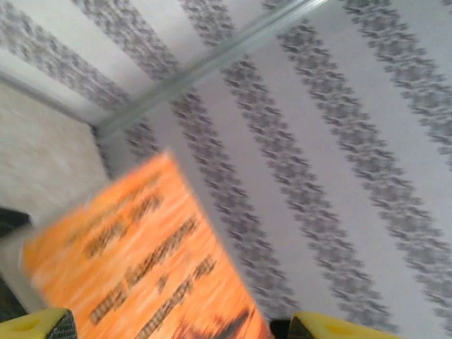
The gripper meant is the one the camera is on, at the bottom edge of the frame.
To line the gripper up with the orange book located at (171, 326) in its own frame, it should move 0.5 centimetres to the left and 6.2 centimetres down.
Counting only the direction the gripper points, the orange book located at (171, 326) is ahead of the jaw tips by 6.1 centimetres.
